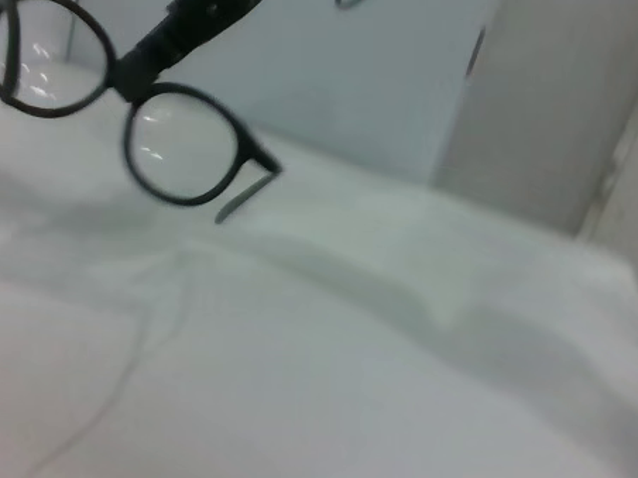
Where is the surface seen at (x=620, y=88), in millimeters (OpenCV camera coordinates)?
(634, -320, 1868)

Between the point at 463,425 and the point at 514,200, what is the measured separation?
1.523 meters

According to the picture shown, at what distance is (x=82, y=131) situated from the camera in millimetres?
697

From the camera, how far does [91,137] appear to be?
2.257 ft

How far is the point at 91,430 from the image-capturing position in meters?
0.345

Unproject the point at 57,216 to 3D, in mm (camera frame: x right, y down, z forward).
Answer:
(-163, -14, 529)

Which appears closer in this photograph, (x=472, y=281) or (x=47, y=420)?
(x=47, y=420)

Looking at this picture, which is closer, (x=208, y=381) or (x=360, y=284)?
(x=208, y=381)

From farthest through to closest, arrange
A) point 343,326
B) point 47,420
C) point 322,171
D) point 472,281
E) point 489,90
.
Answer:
point 489,90 > point 322,171 > point 472,281 > point 343,326 > point 47,420

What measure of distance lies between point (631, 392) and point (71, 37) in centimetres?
62.4

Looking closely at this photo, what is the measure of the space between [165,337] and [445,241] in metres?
0.332

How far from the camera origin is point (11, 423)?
1.099 ft

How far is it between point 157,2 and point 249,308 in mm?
456

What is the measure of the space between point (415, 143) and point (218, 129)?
19.2 centimetres

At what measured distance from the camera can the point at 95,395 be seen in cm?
36.9

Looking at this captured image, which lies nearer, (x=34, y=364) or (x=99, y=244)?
(x=34, y=364)

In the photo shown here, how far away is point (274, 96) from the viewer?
84.4 centimetres

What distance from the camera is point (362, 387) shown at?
0.446 metres

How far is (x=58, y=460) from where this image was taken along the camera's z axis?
0.323 m

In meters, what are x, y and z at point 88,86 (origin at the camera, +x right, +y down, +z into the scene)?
(-0.224, -0.148, 0.825)

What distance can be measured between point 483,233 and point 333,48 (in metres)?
0.226

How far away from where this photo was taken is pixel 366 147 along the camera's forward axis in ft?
2.774

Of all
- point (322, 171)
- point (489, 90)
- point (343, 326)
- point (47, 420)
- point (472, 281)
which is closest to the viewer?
point (47, 420)
